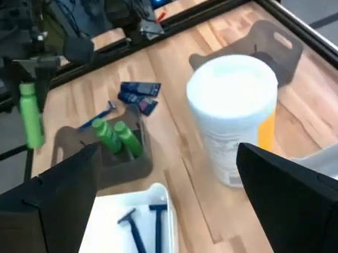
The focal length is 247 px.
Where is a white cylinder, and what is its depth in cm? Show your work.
Pixel: (234, 117)
Opposite edges: (201, 133), (276, 105)
Apparent size = sqrt((276 - 201)^2 + (133 - 105)^2) = 80 px
Real size: about 9.3 cm
Depth = focal length * real size / apparent size = 247 * 9.3 / 80 = 28.7 cm
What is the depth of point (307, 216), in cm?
6.8
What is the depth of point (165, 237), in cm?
41.2
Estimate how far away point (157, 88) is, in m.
0.631
